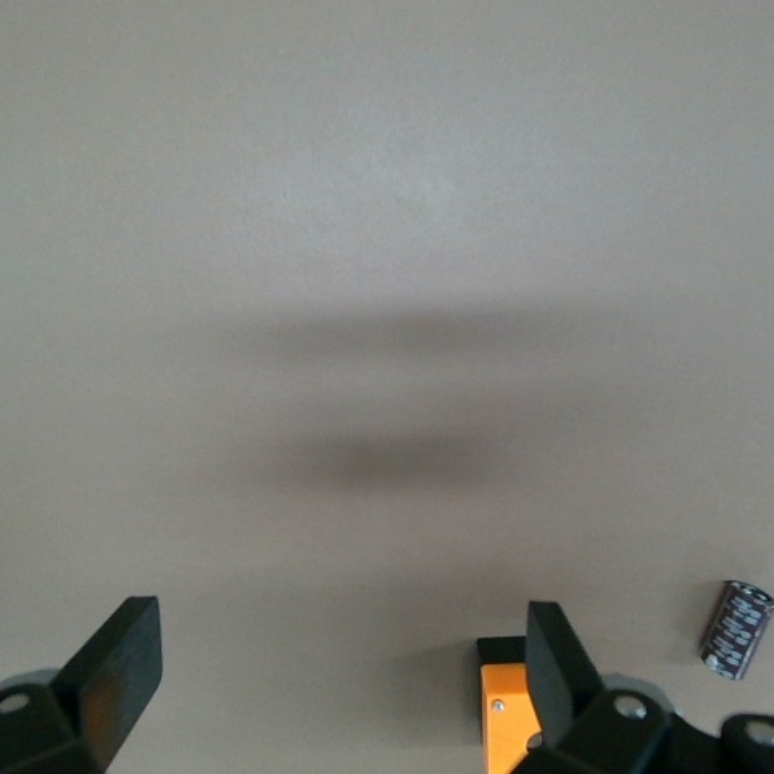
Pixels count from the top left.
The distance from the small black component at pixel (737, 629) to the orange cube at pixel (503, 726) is 6.9 in.
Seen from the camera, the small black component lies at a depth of 16.8 in.
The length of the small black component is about 2.6 in.
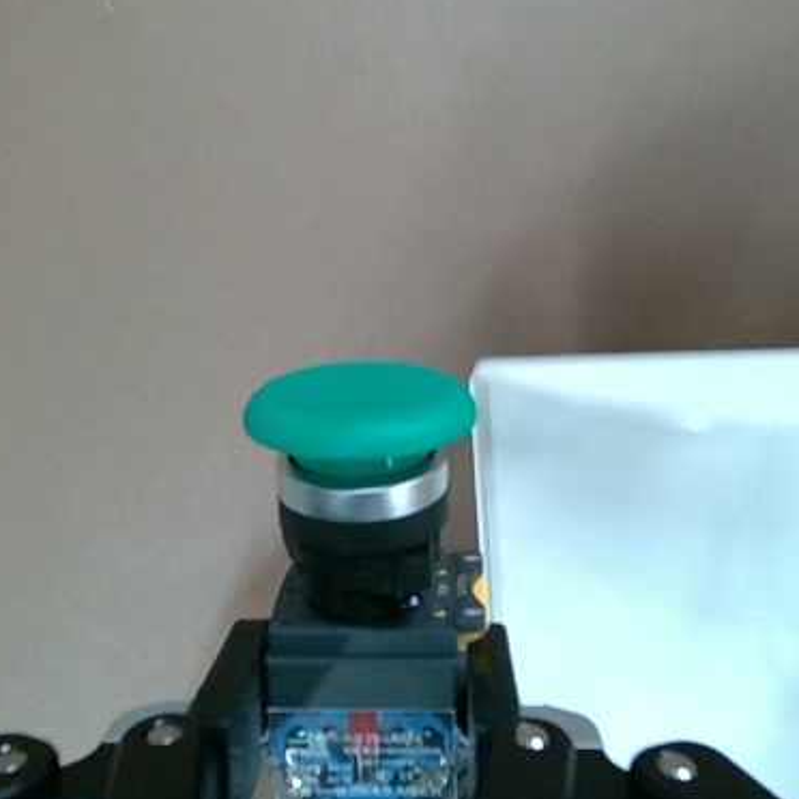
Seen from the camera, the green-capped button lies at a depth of 5.1 in.
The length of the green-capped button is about 1.5 in.
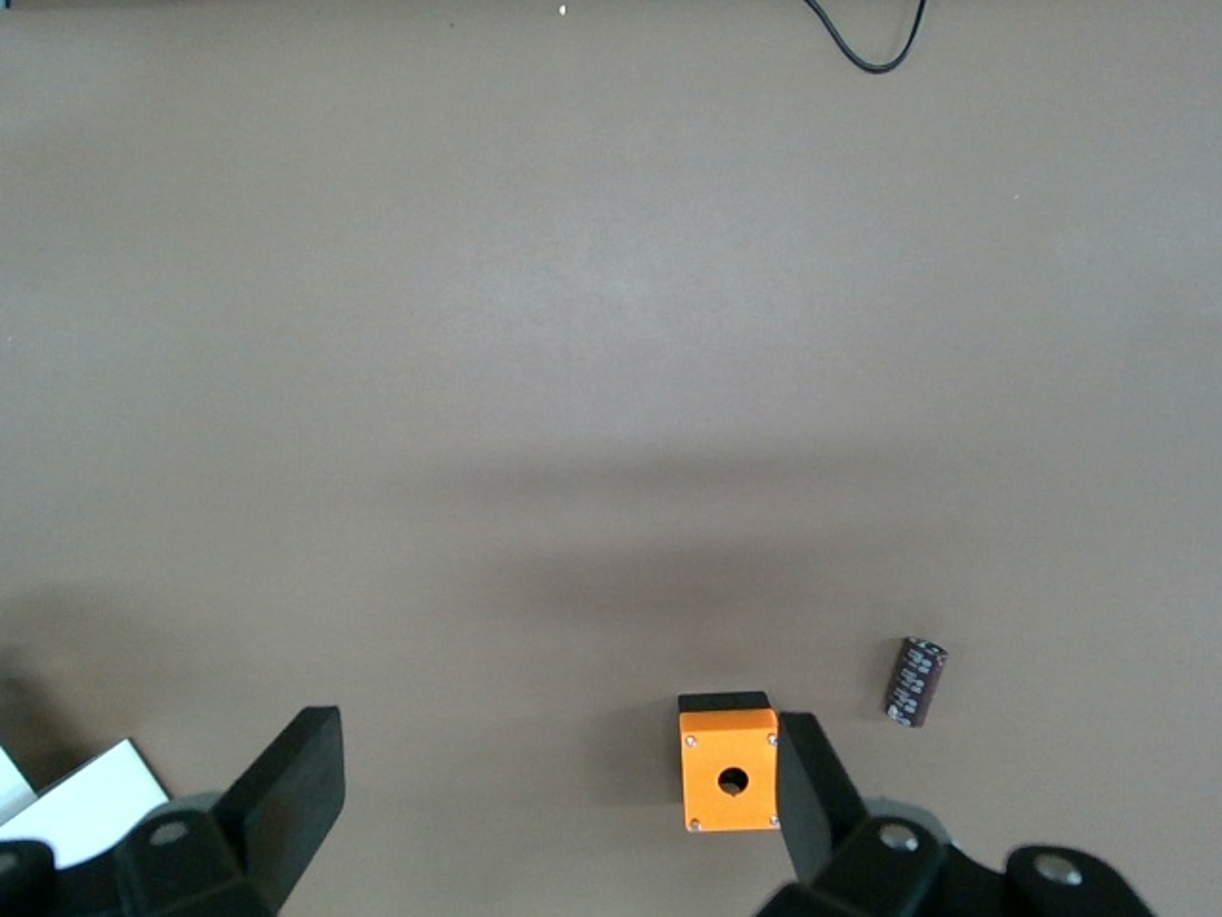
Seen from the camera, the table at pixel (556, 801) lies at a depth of 23.7 in.
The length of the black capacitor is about 2.6 in.
